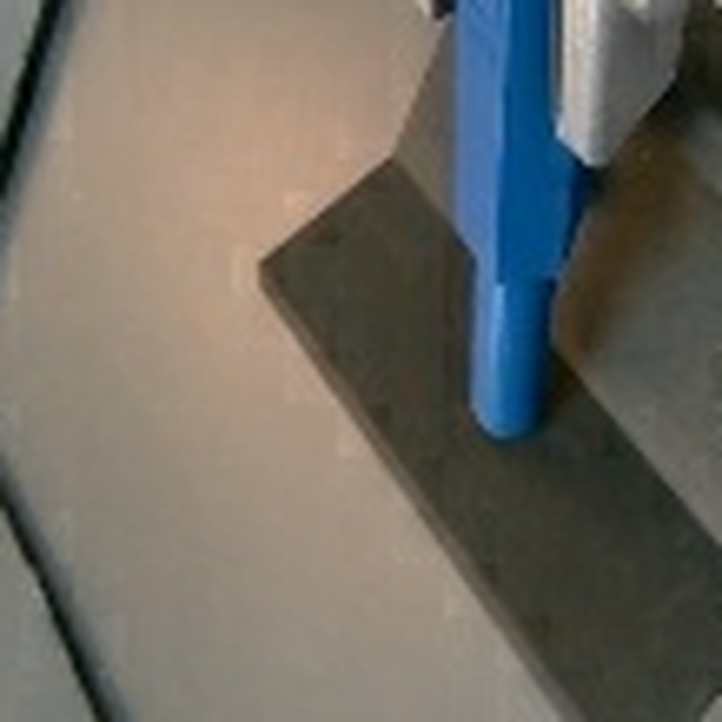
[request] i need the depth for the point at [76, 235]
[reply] 35.5 cm
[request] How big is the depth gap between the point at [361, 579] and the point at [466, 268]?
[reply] 3.8 cm
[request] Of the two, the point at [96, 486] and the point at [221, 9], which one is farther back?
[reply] the point at [96, 486]
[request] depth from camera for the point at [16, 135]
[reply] 37.7 cm
